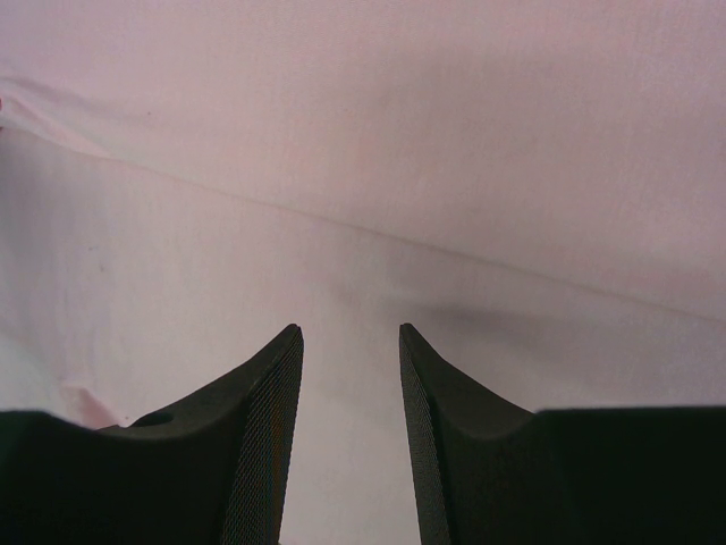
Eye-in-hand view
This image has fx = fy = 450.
In terms of distance to the camera, which is greater: pixel x=465, y=216 or pixel x=340, y=461? -> pixel x=340, y=461
what depth is pixel x=393, y=55 at -> about 155 mm
Estimate the real-world distance between pixel x=465, y=216 and pixel x=340, y=461. -> about 137 mm
Camera-wise, pixel x=706, y=49 or pixel x=594, y=263, which is closer? -> pixel x=706, y=49
